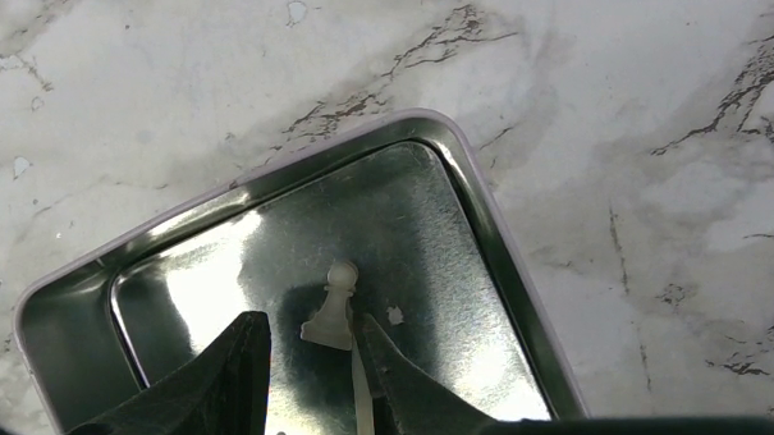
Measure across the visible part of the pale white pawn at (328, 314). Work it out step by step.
Real span ≈ 2.3 cm
Edges: (326, 344), (332, 267)
Apparent span = √((332 − 326)² + (344 − 267)²) = 77 px
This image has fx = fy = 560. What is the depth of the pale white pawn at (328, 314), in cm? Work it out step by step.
Distance from the camera = focal length × real span ÷ apparent span = 560 × 2.3 ÷ 77 = 16.7 cm
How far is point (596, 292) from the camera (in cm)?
16.4
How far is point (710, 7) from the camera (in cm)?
15.5
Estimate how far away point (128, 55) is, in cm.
17.5
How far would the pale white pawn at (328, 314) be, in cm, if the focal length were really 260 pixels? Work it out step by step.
Distance from the camera = focal length × real span ÷ apparent span = 260 × 2.3 ÷ 77 = 7.8 cm
